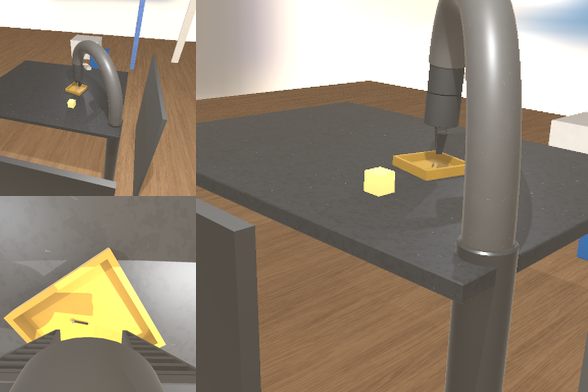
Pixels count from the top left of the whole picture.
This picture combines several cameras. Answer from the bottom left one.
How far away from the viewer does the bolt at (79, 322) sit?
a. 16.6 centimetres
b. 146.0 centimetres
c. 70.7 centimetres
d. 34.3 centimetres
a
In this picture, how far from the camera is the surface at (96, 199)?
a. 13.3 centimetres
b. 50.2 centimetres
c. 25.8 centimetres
a
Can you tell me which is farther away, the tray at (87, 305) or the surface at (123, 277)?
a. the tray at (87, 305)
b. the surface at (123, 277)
a
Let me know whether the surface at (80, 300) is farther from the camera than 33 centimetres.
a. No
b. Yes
a
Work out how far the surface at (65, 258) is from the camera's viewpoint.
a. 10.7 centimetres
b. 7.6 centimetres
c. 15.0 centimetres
c
